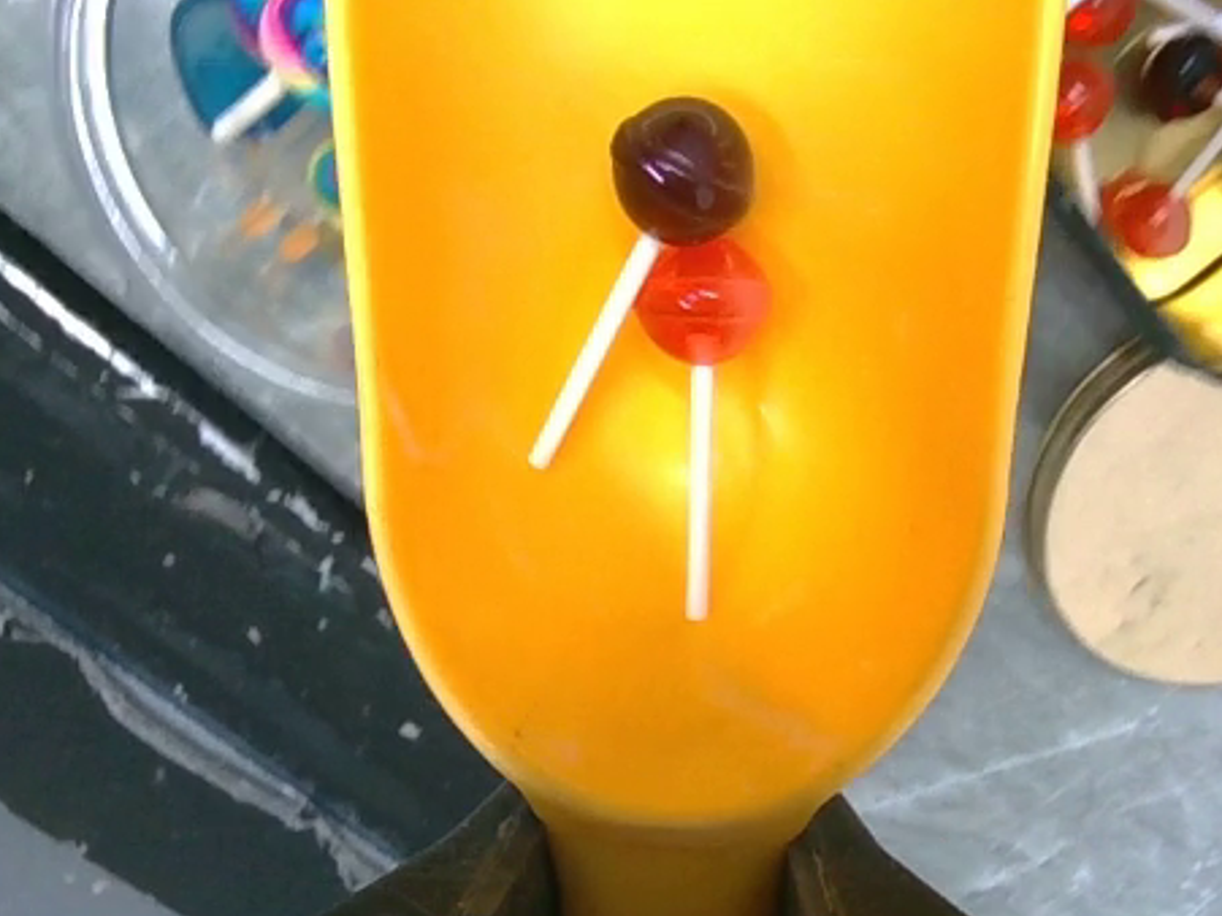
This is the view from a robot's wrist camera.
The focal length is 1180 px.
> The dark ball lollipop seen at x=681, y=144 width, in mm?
12 mm
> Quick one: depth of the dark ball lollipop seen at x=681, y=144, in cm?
10.0 cm
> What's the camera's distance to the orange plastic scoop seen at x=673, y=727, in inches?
4.3 in
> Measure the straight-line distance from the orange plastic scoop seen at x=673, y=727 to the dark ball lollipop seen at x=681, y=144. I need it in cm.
5.1 cm
